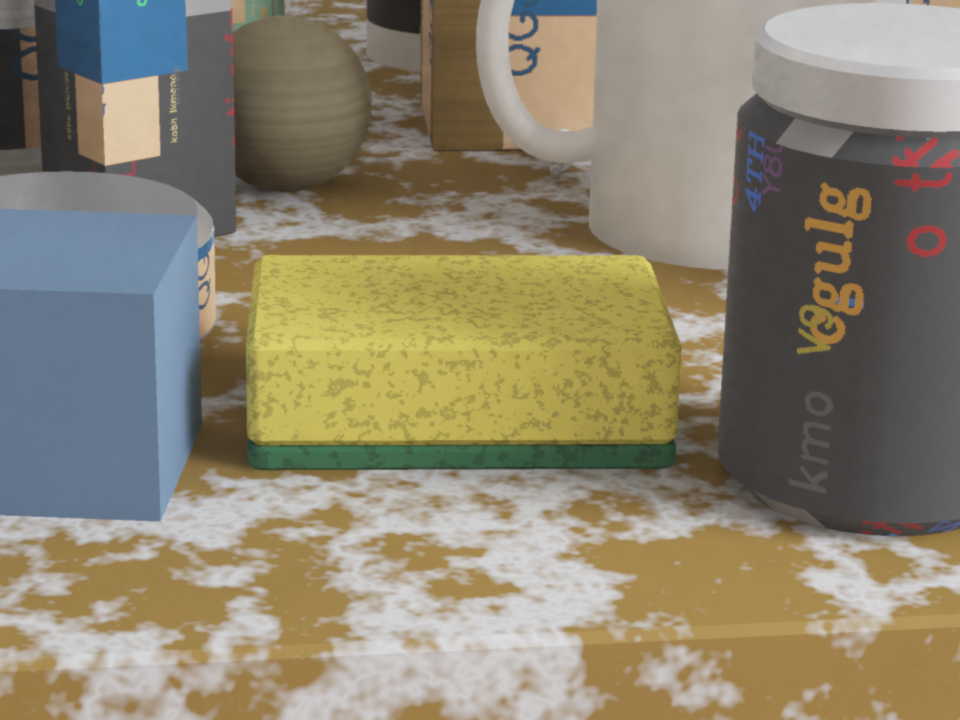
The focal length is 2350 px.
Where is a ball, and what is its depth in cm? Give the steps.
Pixel: (296, 103)
Opposite edges: (301, 17), (304, 188)
Size in the image = sqrt((304 - 301)^2 + (188 - 17)^2) = 171 px
True size ≈ 5.4 cm
Depth = focal length * true size / size in the image = 2350 * 5.4 / 171 = 74.2 cm
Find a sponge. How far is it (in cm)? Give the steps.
Pixel: (460, 363)
Opposite edges: (246, 362), (680, 362)
Size in the image = 680 - 246 = 434 px
True size ≈ 10.1 cm
Depth = focal length * true size / size in the image = 2350 * 10.1 / 434 = 54.7 cm
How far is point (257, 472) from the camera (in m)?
0.556
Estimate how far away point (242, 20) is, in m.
0.821
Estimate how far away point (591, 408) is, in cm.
55.5
